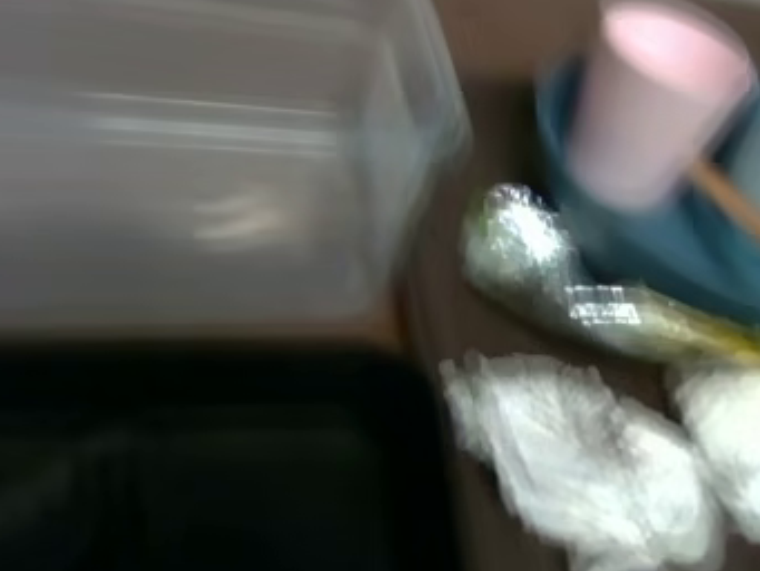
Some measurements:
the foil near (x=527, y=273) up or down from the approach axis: Down.
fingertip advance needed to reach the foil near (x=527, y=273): 19.8cm.
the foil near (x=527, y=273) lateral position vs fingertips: Right by 1.8cm.
